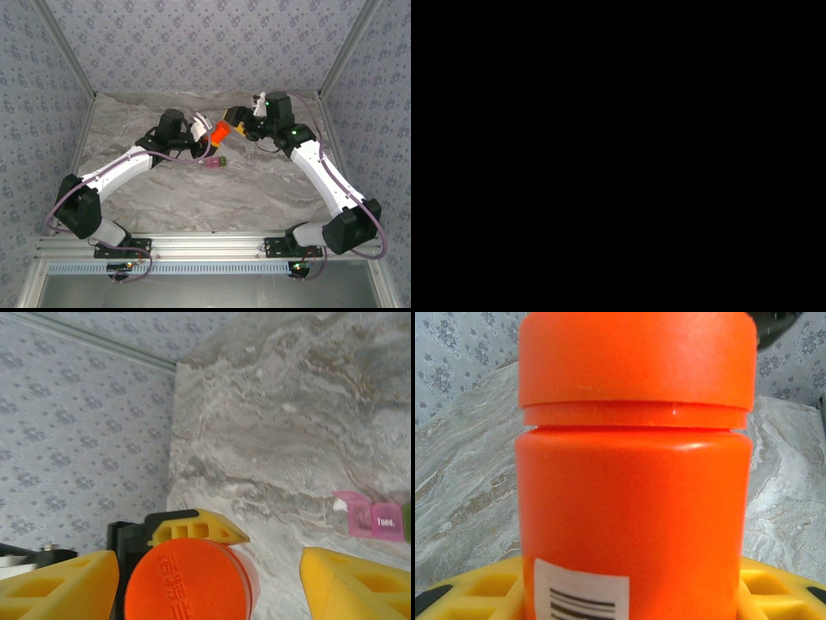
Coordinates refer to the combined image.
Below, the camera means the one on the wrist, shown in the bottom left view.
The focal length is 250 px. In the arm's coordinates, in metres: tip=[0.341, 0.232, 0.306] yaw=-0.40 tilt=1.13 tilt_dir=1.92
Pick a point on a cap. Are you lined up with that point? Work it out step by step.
Cap: at (186, 584)
Going straight down, the gripper lands at: (227, 559)
Gap right in the picture ≈ -0.013 m
Gap up in the picture ≈ -0.010 m
Picture right, in the arm's axes = (cos(yaw), sin(yaw)) = (cos(-0.40), sin(-0.40)) = (0.921, -0.389)
Picture up, in the arm's axes = (-sin(yaw), cos(yaw)) = (0.389, 0.921)
Move = gap right × picture right + gap up × picture up = -0.013 × (0.921, -0.389) + (-0.010) × (0.389, 0.921) = (-0.016, -0.004) m
Target = tip + move = (0.341, 0.232) + (-0.016, -0.004) = (0.325, 0.228) m
Length of the move = √((-0.016)² + (-0.004)²) = 0.016 m
Lined up (within 0.02 m)? 0.016 < 0.02, so yes
